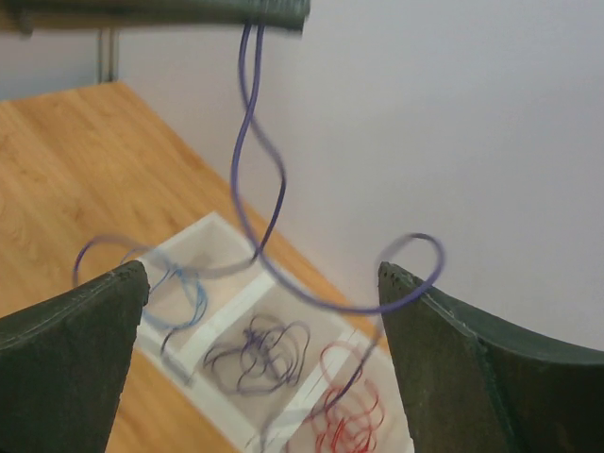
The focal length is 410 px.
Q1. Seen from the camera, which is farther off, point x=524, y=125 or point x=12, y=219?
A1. point x=12, y=219

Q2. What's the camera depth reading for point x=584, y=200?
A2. 15.1 inches

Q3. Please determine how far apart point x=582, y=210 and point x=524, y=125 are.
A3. 3.8 inches

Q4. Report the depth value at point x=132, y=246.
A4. 22.0 inches

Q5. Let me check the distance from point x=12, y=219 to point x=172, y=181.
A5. 9.3 inches

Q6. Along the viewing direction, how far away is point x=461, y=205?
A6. 18.0 inches

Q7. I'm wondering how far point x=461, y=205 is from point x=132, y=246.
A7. 17.0 inches

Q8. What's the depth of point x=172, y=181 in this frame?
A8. 26.3 inches

